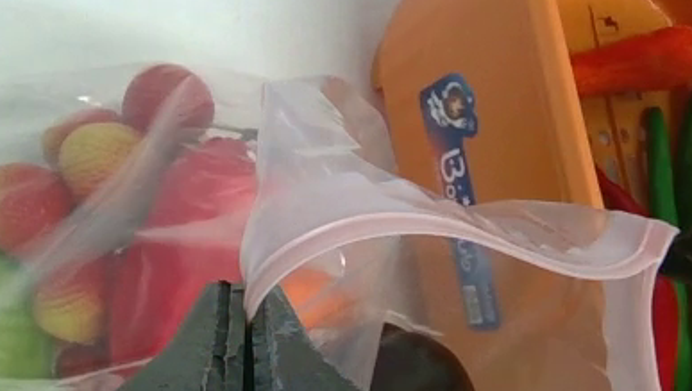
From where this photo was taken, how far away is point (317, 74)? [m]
0.428
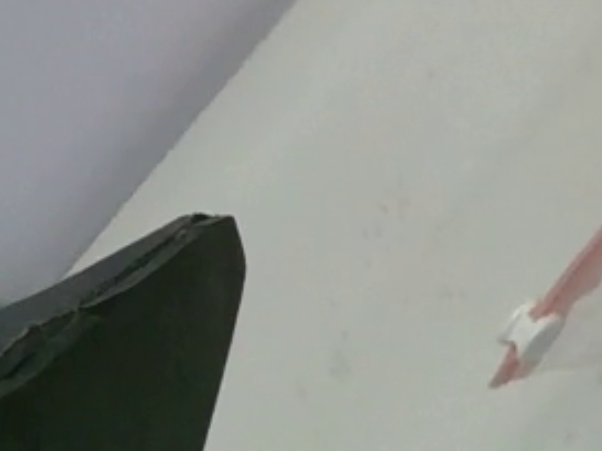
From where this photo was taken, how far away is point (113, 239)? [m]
0.846
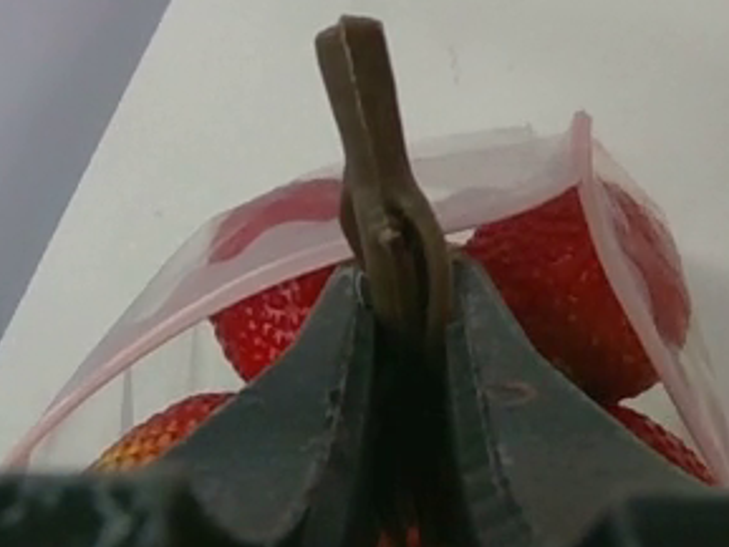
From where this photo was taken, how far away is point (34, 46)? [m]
0.708
